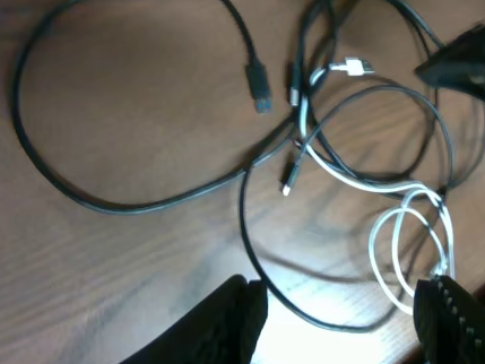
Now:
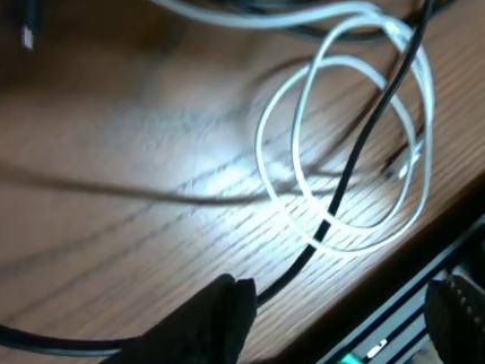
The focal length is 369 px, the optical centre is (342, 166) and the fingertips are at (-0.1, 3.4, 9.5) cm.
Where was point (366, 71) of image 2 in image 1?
[418, 216]
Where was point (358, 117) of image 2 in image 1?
[413, 240]
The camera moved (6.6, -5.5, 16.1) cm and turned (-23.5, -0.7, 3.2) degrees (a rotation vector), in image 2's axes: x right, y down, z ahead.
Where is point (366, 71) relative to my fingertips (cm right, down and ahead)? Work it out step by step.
Same point in image 1: (418, 216)
Lens distortion: small
With the camera's turn undone = (418, 216) rotated by (23.5, 0.7, -3.2) degrees = (424, 57)
Shift in x = 424 - 366 = 58 px
Pixels from centre = 424 - 342 = 82 px
Depth = (focal length × move right - pixels from centre × move ahead) / shift = (369 × 6.6 - 82 × 16.1) / 58 = (2435.4 - 1320.2) / 58 = 1115.2 / 58 = 19.2 cm
Right of the camera = (x - centre x) × depth / focal length = (366 - 342) × 19.2 / 369 = 1.2 cm
Down from the camera = (y - centre y) × depth / focal length = (71 - 166) × 19.2 / 369 = -4.9 cm
From the fingertips = (right, down, depth) - fingertips = (1.2, -4.9, 19.2) - (-0.1, 3.4, 9.5) = (1.3, -8.3, 9.7) cm
Would closing now pinch that exact spot? no
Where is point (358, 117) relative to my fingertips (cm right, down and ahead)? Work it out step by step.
Same point in image 1: (413, 240)
Lens distortion: small
With the camera's turn undone = (413, 240) rotated by (23.5, 0.7, -3.2) degrees = (418, 82)
Shift in x = 418 - 358 = 60 px
Pixels from centre = 418 - 342 = 76 px
Depth = (focal length × move right - pixels from centre × move ahead) / shift = (369 × 6.6 - 76 × 16.1) / 60 = (2435.4 - 1223.6) / 60 = 1211.8 / 60 = 20.2 cm
Right of the camera = (x - centre x) × depth / focal length = (358 - 342) × 20.2 / 369 = 0.9 cm
Down from the camera = (y - centre y) × depth / focal length = (117 - 166) × 20.2 / 369 = -2.7 cm
From the fingertips = (right, down, depth) - fingertips = (0.9, -2.7, 20.2) - (-0.1, 3.4, 9.5) = (1.0, -6.1, 10.7) cm
Would closing now pinch that exact spot? no
